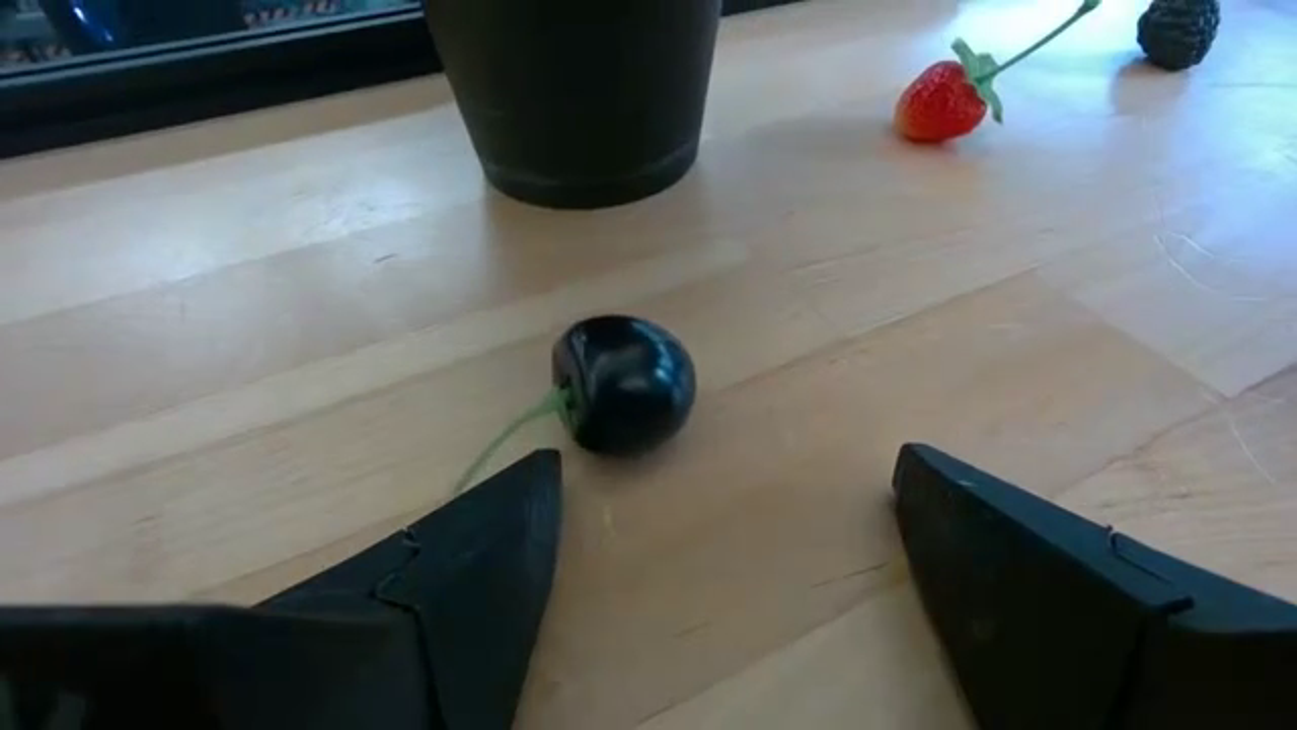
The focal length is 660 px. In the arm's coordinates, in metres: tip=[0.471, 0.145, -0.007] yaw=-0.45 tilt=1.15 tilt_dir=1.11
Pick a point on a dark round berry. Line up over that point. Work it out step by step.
Dark round berry: pixel (625, 382)
Going straight down, the gripper lands at: (712, 504)
Offset right in the picture: about -0.015 m
Offset up in the picture: about 0.014 m
Picture right, in the arm's axes = (cos(yaw), sin(yaw)) = (cos(-0.45), sin(-0.45)) = (0.900, -0.435)
Picture up, in the arm's axes = (-sin(yaw), cos(yaw)) = (0.435, 0.900)
Move = offset right * picture right + offset up * picture up = -0.015 * (0.900, -0.435) + 0.014 * (0.435, 0.900) = (-0.007, 0.019) m
New position = tip + move = (0.471, 0.145) + (-0.007, 0.019) = (0.464, 0.164) m
Distance to move = sqrt((-0.007)^2 + 0.019^2) = 0.02025 m
Lined up before the move (within 0.02 m)? 0.02025 >= 0.02, so no
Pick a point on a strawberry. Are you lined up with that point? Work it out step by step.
Strawberry: pixel (943, 102)
Going straight down, the gripper lands at: (712, 504)
Offset right in the picture: about 0.079 m
Offset up in the picture: about 0.139 m
Picture right, in the arm's axes = (cos(yaw), sin(yaw)) = (cos(-0.45), sin(-0.45)) = (0.900, -0.435)
Picture up, in the arm's axes = (-sin(yaw), cos(yaw)) = (0.435, 0.900)
Move = offset right * picture right + offset up * picture up = 0.079 * (0.900, -0.435) + 0.139 * (0.435, 0.900) = (0.132, 0.091) m
New position = tip + move = (0.471, 0.145) + (0.132, 0.091) = (0.603, 0.236) m
Distance to move = sqrt(0.132^2 + 0.091^2) = 0.160 m
Lined up (within 0.02 m)? 0.160 >= 0.02, so no
